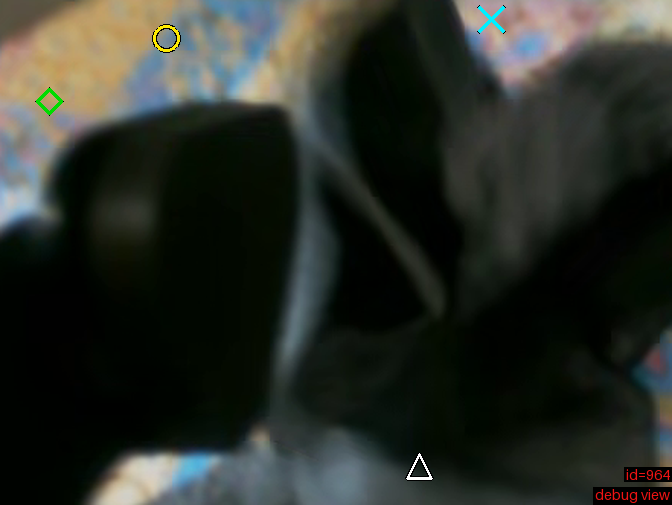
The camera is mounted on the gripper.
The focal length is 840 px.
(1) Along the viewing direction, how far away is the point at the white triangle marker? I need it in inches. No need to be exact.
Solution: 9 inches.
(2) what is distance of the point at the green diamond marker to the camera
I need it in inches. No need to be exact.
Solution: 20 inches.
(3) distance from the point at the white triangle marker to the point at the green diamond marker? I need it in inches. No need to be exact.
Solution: 14 inches.
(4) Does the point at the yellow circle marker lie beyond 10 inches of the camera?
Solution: Yes.
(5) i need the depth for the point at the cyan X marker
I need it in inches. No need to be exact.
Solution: 14 inches.
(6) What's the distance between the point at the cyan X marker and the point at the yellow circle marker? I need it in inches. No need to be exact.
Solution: 8 inches.
